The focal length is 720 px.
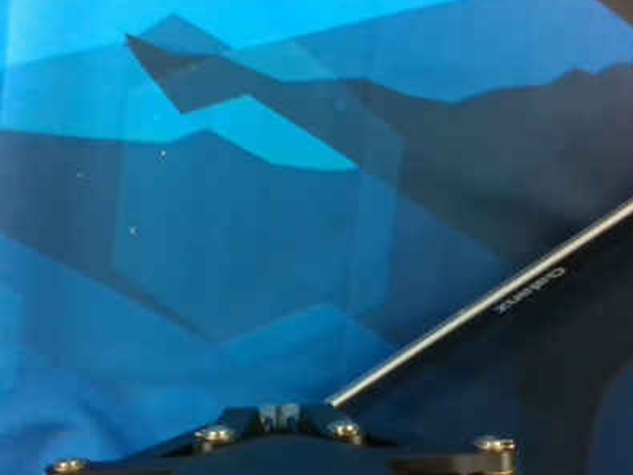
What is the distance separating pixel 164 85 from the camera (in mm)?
411

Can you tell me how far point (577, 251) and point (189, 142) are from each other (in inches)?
9.24

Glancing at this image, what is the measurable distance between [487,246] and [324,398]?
141mm

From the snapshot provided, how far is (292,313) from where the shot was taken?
1.438 ft

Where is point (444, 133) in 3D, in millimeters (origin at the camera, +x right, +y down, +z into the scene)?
(79, -64, 452)

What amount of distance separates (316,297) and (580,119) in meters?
0.206

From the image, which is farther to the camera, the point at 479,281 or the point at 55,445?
the point at 479,281

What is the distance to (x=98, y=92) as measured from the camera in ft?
1.321

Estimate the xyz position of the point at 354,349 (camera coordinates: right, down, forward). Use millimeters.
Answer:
(24, 69, 449)

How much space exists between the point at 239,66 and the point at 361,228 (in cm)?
12.1

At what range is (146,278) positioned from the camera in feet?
1.368

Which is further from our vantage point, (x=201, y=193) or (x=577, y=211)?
(x=577, y=211)

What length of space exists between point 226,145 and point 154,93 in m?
0.050

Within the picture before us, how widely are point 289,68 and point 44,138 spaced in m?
0.146

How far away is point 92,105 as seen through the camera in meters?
0.402

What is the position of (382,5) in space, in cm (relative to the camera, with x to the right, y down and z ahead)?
(3.9, -13.9, 43.7)

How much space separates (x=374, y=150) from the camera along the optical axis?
0.442m

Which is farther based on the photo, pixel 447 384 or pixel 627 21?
pixel 627 21

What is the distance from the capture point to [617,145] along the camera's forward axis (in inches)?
18.87

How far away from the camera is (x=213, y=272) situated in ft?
1.396

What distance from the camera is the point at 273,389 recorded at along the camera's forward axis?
43.9cm
